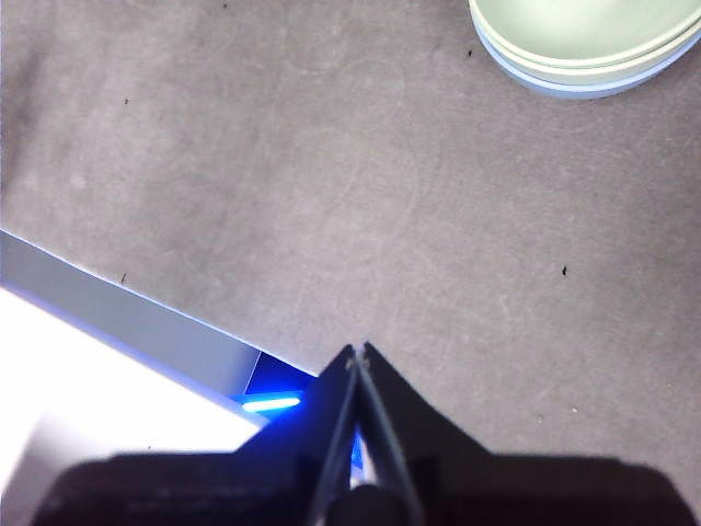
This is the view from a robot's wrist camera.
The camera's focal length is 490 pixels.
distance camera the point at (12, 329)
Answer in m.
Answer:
approx. 0.453 meters
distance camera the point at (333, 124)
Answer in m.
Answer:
approx. 0.380 meters
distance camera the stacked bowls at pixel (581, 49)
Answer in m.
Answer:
approx. 0.316 meters
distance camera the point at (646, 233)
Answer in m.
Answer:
approx. 0.307 meters
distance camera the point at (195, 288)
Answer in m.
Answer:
approx. 0.403 meters
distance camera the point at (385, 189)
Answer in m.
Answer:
approx. 0.362 meters
